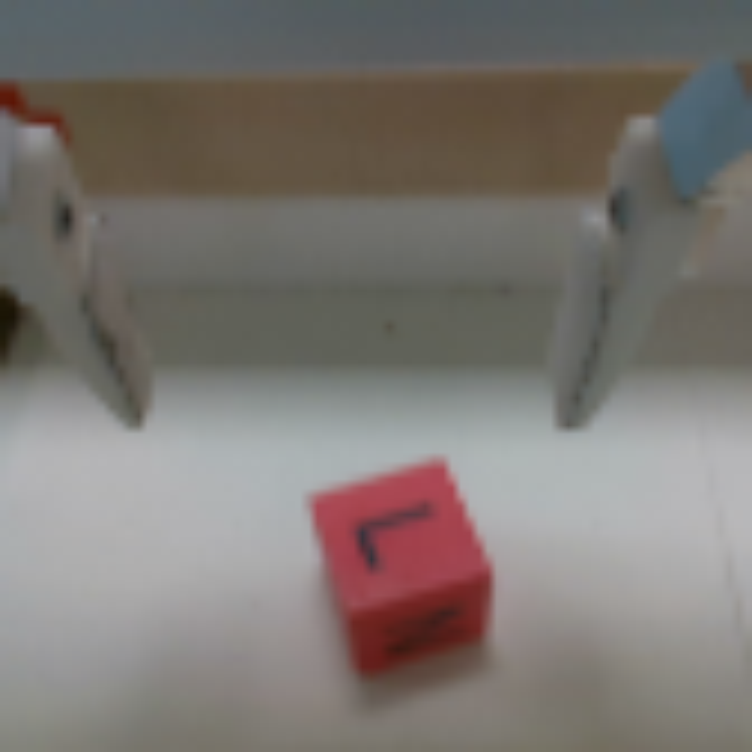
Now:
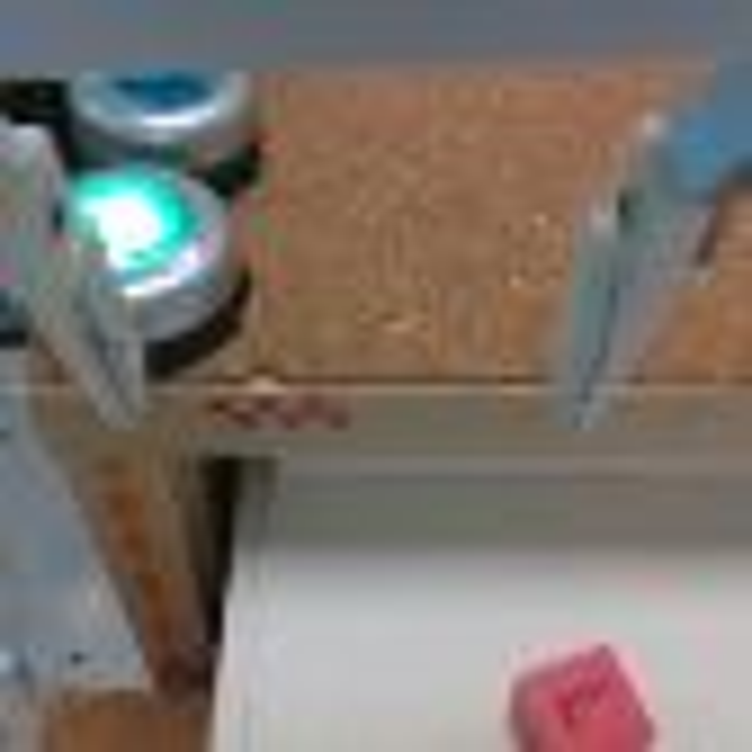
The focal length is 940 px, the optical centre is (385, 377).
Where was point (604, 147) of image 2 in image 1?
out of view
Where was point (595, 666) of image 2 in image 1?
[419, 486]
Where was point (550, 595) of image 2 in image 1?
[409, 424]
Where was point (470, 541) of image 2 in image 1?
[314, 360]
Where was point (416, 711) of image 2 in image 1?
[197, 559]
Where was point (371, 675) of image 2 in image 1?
[147, 514]
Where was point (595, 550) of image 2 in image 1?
[479, 373]
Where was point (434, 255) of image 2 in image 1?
out of view
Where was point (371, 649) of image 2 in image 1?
[155, 482]
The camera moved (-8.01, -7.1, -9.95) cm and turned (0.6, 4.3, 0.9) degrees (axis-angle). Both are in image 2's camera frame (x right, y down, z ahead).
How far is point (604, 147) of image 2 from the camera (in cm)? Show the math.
In image 1: out of view, so can't triangulate
Estimated depth: about 38.9 cm
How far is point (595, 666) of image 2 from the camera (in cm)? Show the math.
In image 1: (419, 486)
Lens distortion: small
Without the rotation = (419, 486) rotated by (-0.6, -4.3, -0.9) degrees = (350, 496)
Shift in x = 350 - 595 = -245 px
Pixels from centre = 350 - 385 = -35 px
Depth = (focal length * move right - pixels from centre * move ahead) / shift = (940 * (-8.01) - (-35) * (-9.95)) / (-245) = (-7529.4 - 348.25) / (-245) = -7877.65 / (-245) = 32.2 cm
